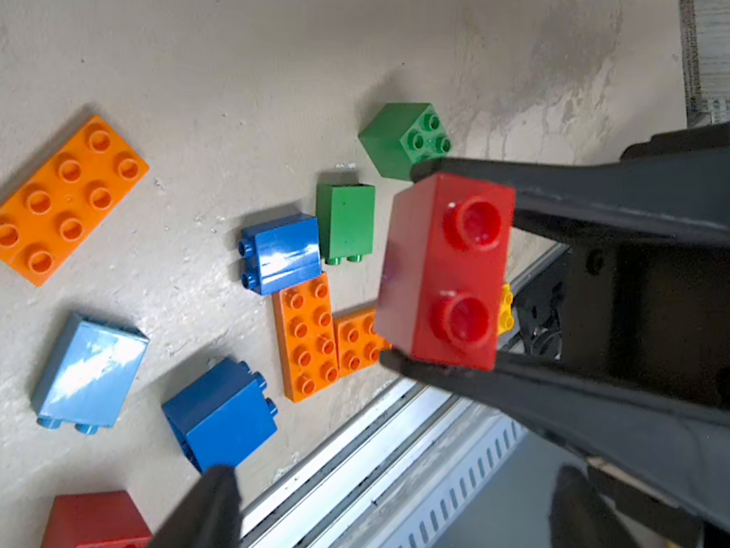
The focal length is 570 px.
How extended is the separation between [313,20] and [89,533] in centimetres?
24.1

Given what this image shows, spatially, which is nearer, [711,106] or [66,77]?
[66,77]

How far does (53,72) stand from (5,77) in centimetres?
1.7

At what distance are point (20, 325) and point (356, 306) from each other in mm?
172

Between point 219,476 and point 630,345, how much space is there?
0.387ft

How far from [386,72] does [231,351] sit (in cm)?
17.2

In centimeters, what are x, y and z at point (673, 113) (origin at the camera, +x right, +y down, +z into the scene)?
(32.8, -16.0, 57.1)

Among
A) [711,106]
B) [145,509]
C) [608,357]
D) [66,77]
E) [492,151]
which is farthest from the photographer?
[711,106]

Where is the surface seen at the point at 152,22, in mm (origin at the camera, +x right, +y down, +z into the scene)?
(-96, -107, 251)

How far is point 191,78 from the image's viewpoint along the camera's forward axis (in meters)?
0.27

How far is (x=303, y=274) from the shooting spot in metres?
0.31

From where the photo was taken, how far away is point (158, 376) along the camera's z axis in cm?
28.9

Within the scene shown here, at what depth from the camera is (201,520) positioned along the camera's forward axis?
0.09m

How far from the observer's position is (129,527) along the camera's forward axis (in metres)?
0.26

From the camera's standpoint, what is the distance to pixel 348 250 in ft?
1.07

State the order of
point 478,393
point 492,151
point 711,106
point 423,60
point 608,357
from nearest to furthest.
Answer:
1. point 478,393
2. point 608,357
3. point 423,60
4. point 492,151
5. point 711,106

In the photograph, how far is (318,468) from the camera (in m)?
0.36

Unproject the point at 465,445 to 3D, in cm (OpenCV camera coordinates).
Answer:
(7.5, 11.4, 44.3)

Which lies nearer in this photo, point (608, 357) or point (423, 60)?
point (608, 357)

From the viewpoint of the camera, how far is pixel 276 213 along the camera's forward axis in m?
0.31

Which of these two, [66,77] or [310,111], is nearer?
[66,77]

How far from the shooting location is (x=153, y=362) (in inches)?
11.28

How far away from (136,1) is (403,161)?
15.4 cm
